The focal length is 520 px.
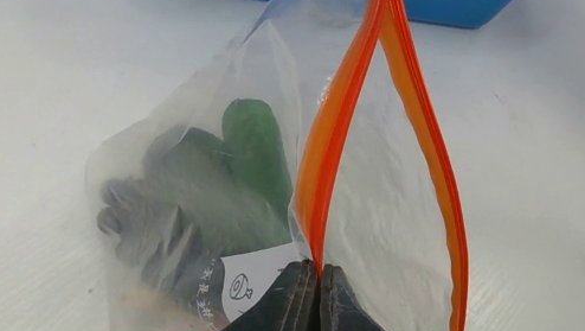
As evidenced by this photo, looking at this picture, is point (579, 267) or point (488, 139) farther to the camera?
point (488, 139)

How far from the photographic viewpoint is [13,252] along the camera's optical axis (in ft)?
1.123

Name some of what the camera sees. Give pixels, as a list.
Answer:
- orange zipper [339,122]

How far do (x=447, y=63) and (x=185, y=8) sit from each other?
0.810 feet

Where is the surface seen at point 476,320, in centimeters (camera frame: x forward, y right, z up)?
(37.8, 14.3, -12.0)

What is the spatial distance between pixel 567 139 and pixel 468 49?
0.133 m

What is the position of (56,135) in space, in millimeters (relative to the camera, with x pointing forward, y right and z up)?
(387, -168, 20)

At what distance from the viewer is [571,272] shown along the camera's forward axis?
41.6 centimetres

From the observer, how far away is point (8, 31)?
42.1 centimetres

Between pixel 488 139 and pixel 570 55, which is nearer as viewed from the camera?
pixel 488 139

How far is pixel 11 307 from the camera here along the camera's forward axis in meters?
0.325

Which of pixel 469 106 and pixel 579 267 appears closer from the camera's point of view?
pixel 579 267

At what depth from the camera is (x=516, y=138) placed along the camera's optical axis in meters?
0.473

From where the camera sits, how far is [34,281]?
0.336 m

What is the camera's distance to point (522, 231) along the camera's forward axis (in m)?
0.425

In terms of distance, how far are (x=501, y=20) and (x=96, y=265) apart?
0.461 meters

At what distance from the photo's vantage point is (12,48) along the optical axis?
16.33 inches

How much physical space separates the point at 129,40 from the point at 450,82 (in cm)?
28.7
